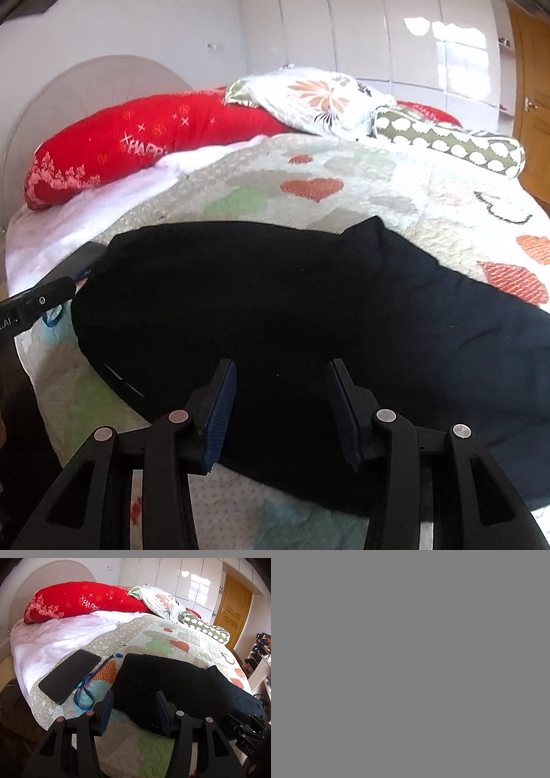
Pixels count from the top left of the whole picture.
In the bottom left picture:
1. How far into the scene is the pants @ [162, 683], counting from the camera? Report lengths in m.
I'd say 0.185m.
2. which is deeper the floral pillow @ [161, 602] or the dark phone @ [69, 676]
The floral pillow.
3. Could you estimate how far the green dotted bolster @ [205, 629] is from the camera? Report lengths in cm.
Approximately 57.4cm.
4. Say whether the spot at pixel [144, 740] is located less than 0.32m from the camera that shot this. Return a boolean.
true
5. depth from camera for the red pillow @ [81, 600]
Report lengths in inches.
18.3in or so.
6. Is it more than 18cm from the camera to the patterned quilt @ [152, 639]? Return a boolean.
true
